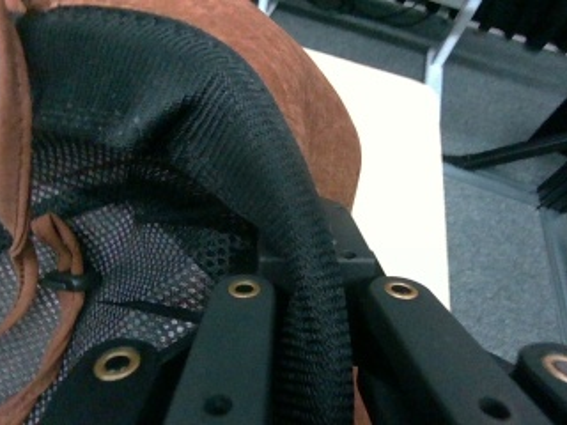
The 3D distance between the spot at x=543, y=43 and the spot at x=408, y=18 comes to 0.65 meters.
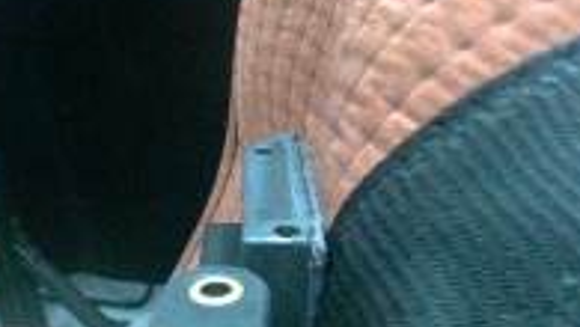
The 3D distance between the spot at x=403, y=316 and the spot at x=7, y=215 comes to 1.56 meters.
